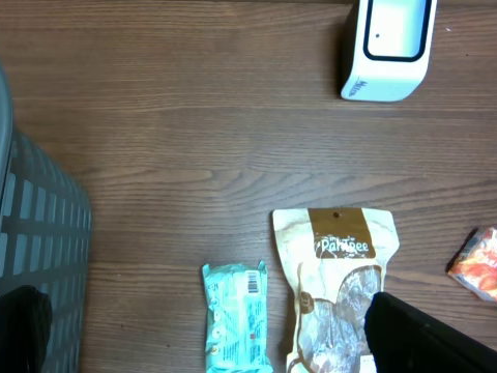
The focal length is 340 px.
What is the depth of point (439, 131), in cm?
44.7
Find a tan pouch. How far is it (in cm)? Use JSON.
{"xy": [339, 242], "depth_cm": 39.0}
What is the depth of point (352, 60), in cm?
40.3
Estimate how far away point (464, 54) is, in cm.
46.7
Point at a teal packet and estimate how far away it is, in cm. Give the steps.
Location: (235, 283)
Edges: (207, 319), (266, 317)
Size in pixels = sqrt((266 - 207)**2 + (319 - 317)**2) = 59 px
Real size ~ 6.8 cm
Depth = focal length * real size / size in pixels = 340 * 6.8 / 59 = 39.2 cm
